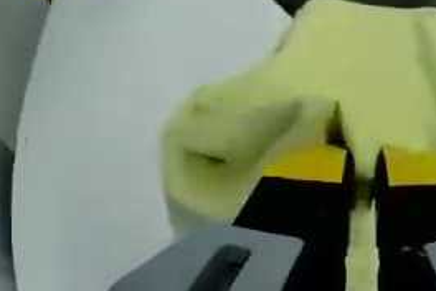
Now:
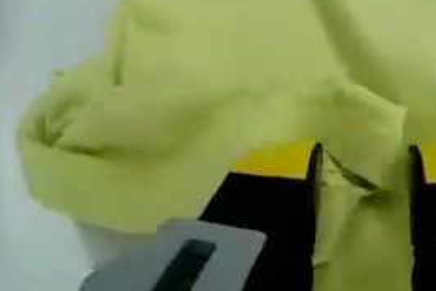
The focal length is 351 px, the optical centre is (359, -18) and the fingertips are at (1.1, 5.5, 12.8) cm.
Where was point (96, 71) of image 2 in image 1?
[239, 89]
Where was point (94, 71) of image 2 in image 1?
[238, 89]
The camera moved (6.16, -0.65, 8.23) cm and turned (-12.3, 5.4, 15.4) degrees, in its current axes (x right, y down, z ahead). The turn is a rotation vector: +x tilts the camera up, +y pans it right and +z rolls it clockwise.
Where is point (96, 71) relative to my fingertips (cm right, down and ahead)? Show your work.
In image 1: (239, 89)
Lens distortion: too large to triangulate
Estimated depth ~ 13.8 cm
Right of the camera ~ -13.4 cm
Down from the camera ~ 4.6 cm
Offset = (right, down, depth) - fingertips = (-13.4, 4.6, 13.8) - (1.1, 5.5, 12.8) = (-14.5, -0.9, 1.0) cm
Between the fingers? no
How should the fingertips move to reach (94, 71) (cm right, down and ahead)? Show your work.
In image 1: (238, 89)
Lens distortion: too large to triangulate
Estimated depth ~ 13.7 cm
Right of the camera ~ -13.4 cm
Down from the camera ~ 4.5 cm
Offset = (right, down, depth) - fingertips = (-13.4, 4.5, 13.7) - (1.1, 5.5, 12.8) = (-14.5, -1.0, 0.9) cm
Between the fingers? no
